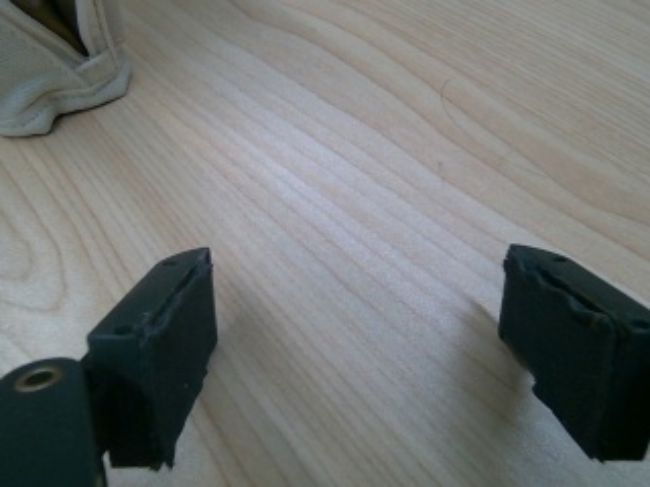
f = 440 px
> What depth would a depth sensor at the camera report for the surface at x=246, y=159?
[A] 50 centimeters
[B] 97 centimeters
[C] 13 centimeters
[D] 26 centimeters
C
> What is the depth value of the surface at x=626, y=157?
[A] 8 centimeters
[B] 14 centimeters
B
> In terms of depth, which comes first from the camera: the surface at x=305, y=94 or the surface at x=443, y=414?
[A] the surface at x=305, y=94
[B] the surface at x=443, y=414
B
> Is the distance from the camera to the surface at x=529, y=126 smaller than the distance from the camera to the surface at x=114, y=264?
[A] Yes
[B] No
B
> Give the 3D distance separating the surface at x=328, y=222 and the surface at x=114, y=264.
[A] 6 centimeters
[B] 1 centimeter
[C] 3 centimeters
A
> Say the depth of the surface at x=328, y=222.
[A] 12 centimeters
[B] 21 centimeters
A
